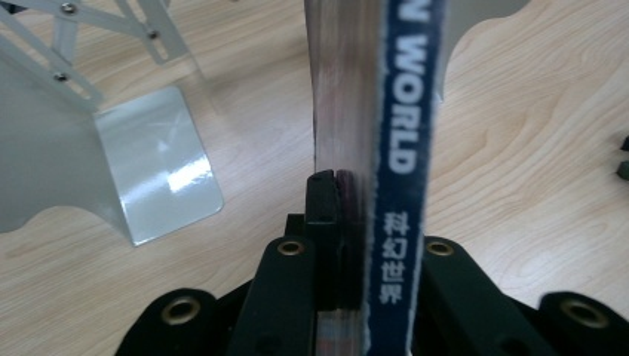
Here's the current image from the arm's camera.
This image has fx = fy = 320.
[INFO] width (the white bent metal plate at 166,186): 8.1 cm
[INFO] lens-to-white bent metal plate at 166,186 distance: 29.2 cm
